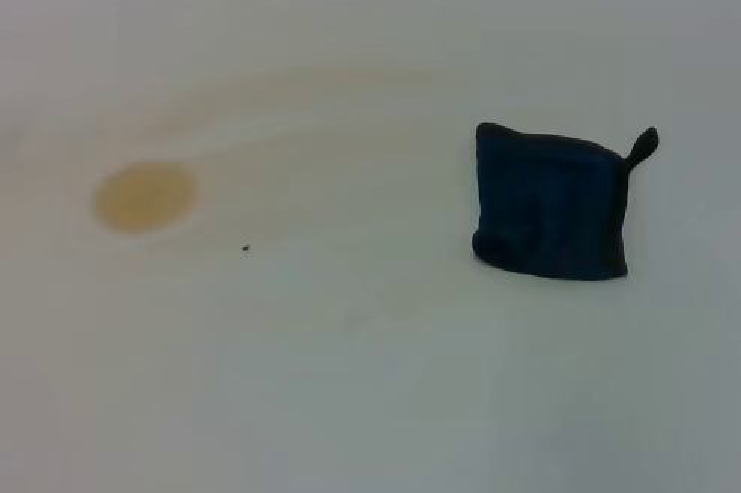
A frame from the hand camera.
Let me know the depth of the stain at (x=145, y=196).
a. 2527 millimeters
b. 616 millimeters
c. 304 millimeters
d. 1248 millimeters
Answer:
b
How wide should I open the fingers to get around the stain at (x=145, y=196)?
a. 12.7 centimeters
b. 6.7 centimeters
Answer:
b
